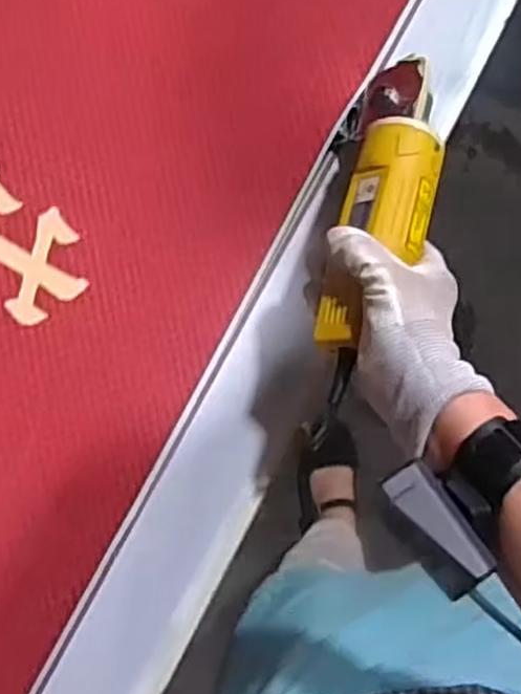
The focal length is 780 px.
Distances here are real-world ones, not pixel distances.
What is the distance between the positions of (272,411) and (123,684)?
0.741 ft

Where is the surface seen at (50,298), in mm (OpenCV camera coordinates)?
(-156, -38, 604)

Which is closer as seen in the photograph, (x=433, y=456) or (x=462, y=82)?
(x=433, y=456)

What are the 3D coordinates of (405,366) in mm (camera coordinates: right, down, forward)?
(85, 11, 451)

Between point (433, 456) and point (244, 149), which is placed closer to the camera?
point (433, 456)

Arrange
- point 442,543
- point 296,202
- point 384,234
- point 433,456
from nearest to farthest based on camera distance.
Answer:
1. point 442,543
2. point 433,456
3. point 384,234
4. point 296,202

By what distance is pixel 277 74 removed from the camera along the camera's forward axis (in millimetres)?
601

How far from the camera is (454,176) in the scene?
137.3cm

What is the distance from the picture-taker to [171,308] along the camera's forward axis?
60.0 centimetres

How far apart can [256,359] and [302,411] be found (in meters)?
0.06

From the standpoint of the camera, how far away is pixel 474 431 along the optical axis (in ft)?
1.39

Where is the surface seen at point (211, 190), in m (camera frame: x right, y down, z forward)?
(-0.037, -0.121, 0.598)

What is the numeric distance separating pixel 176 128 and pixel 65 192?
0.10 metres

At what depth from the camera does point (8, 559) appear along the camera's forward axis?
614mm

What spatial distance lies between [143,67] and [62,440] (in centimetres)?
29.6

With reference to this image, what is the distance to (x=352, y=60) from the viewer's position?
59.6 centimetres

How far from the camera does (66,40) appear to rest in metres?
0.62

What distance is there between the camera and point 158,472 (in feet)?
1.97

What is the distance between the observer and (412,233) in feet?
1.68

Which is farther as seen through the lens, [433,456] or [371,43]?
[371,43]

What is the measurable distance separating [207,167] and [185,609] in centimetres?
33.6

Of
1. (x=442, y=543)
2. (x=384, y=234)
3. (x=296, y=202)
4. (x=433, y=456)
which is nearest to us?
(x=442, y=543)
